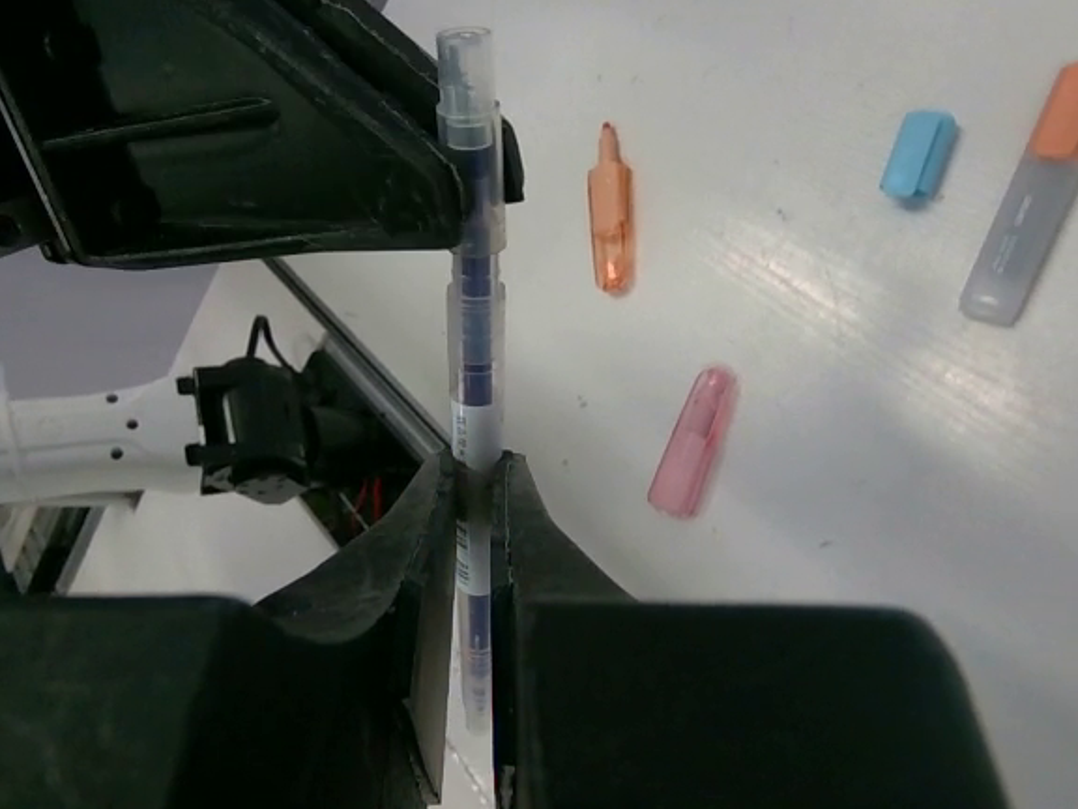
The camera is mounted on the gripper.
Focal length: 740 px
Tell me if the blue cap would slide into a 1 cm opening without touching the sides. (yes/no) No.
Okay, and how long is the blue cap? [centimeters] Approximately 4.5 cm.
